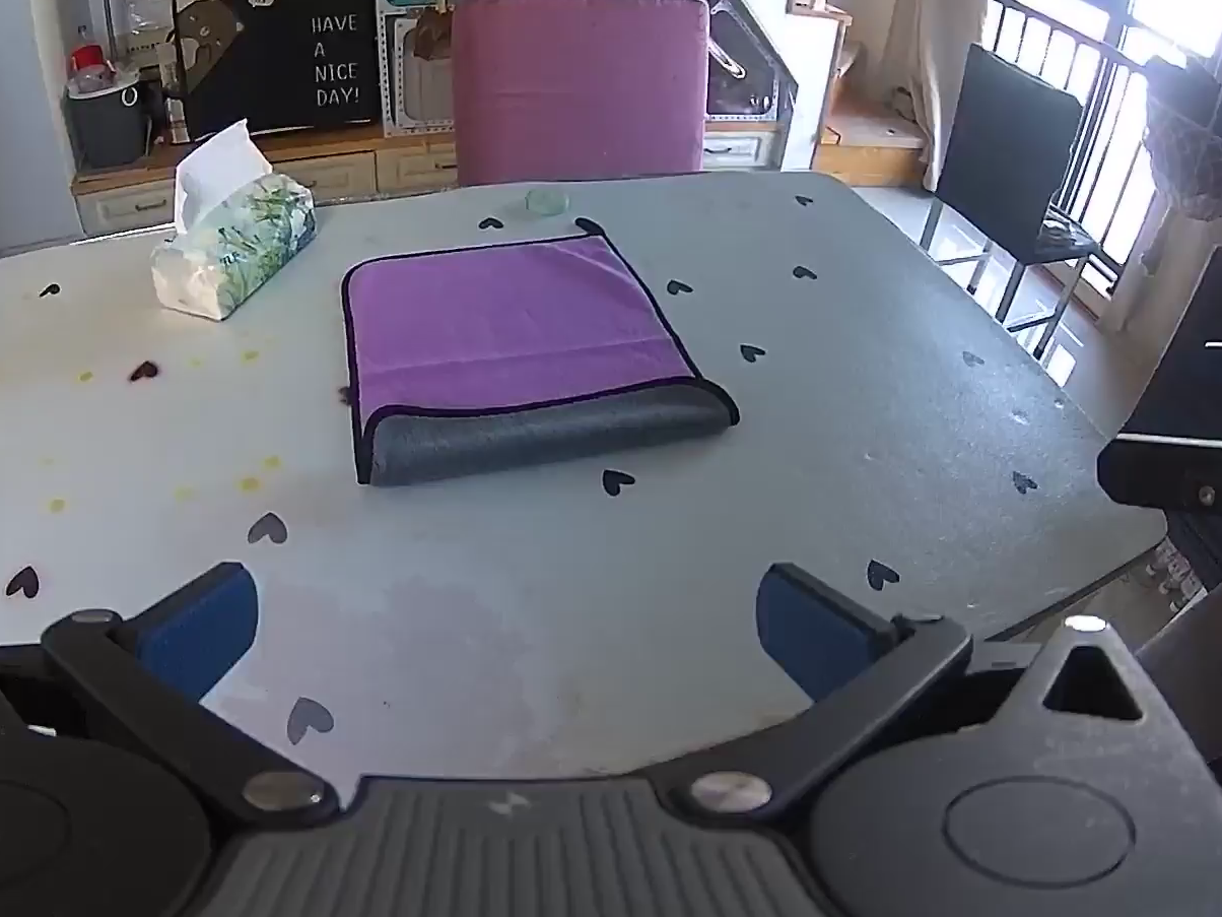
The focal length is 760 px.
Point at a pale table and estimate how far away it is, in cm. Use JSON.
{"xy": [407, 617], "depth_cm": 46.4}
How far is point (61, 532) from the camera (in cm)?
49.5
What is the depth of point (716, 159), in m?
2.580
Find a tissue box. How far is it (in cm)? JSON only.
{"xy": [234, 253], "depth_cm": 67.9}
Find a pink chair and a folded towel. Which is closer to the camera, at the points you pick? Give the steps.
Pink chair: at (579, 88), depth ~ 201.9 cm
Folded towel: at (510, 334), depth ~ 68.4 cm
Comparison: 68.4 < 201.9
Closer to the camera: folded towel
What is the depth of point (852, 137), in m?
2.602
